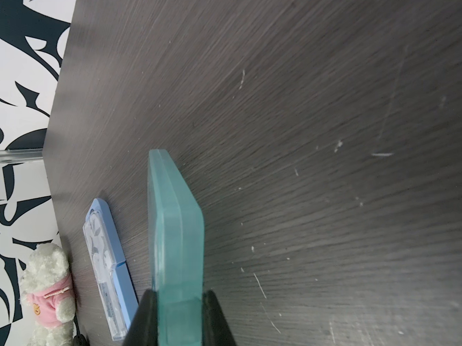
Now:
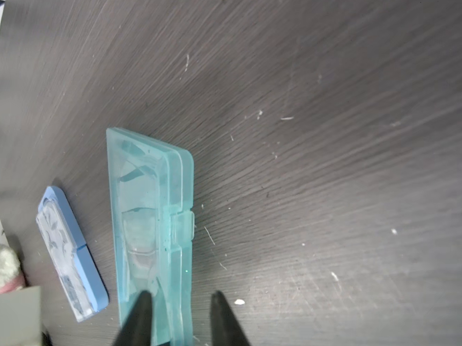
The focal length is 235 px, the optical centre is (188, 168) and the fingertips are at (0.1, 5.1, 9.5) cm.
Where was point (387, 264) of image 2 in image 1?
out of view
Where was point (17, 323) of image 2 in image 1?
out of view
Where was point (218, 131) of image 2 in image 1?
[278, 162]
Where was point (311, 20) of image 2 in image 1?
[431, 18]
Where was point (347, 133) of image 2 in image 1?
out of view
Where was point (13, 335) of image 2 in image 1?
out of view
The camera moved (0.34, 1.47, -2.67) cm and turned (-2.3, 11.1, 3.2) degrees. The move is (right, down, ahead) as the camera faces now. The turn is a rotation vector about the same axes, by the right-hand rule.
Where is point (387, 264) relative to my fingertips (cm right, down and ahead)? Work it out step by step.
Same point in image 1: out of view, so can't triangulate
Estimated depth ~ 13.0 cm
Right of the camera ~ 11.1 cm
Down from the camera ~ 5.0 cm
From the fingertips = (right, down, depth) - fingertips = (11.1, 5.0, 13.0) - (0.1, 5.1, 9.5) = (11.0, -0.1, 3.5) cm
Between the fingers? no
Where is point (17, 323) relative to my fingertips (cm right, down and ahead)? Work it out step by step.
Same point in image 1: out of view, so can't triangulate
Estimated depth ~ 9.1 cm
Right of the camera ~ -6.7 cm
Down from the camera ~ 5.6 cm
From the fingertips = (right, down, depth) - fingertips = (-6.7, 5.6, 9.1) - (0.1, 5.1, 9.5) = (-6.8, 0.5, -0.4) cm
Between the fingers? no
